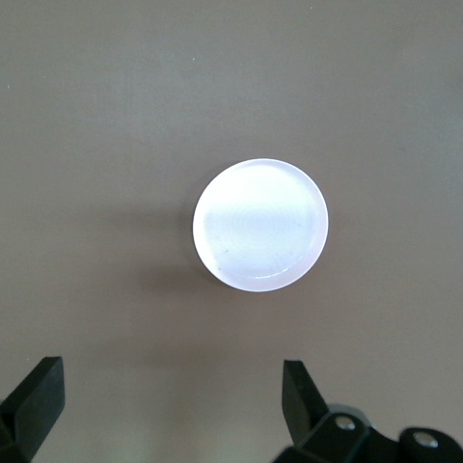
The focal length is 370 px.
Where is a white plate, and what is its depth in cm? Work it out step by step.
Location: (259, 226)
Endpoints: (193, 225), (327, 225)
Size in the image = 327 - 193 = 134 px
True size ≈ 18.5 cm
Depth = focal length · true size / size in the image = 370 · 18.5 / 134 = 51.1 cm
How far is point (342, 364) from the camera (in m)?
0.578
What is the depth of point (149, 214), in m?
0.521
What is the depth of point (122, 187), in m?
0.512
